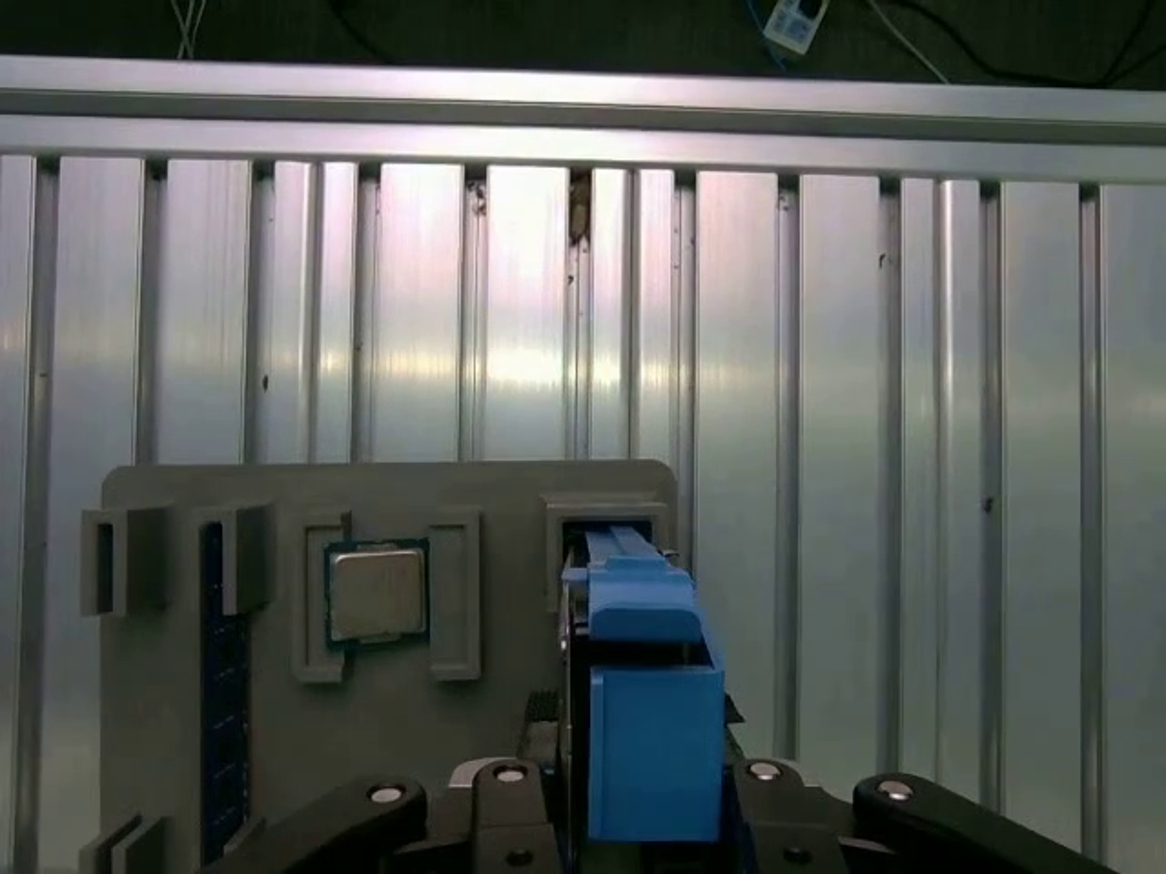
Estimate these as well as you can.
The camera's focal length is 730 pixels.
For a 8 cm opening, is the square silver processor chip located at (x=378, y=583) narrow enough? Write 1 for yes and 0 for no.
=> 1
Find the distance between the square silver processor chip located at (x=378, y=583) and the camera. In cm, please.
=> It's roughly 25.2 cm from the lens.
